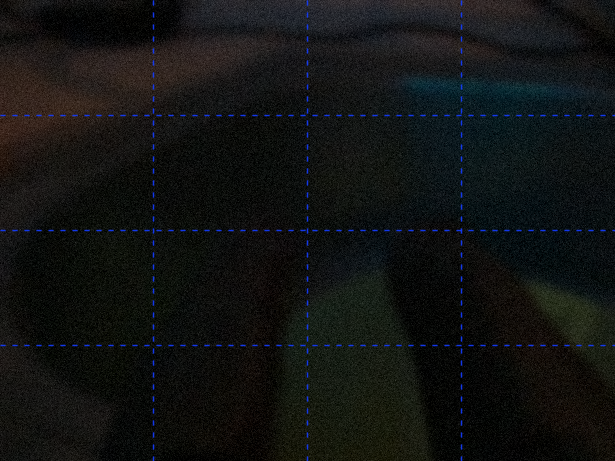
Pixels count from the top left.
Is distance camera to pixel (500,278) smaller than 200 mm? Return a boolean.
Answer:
True
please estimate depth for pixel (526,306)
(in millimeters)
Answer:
75
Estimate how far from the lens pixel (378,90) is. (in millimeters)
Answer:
429
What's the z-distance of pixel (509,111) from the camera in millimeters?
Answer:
413
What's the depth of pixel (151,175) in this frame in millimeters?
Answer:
308
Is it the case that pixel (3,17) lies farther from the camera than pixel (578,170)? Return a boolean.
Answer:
True
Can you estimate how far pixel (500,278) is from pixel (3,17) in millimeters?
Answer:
711
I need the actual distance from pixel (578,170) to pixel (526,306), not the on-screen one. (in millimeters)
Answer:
375
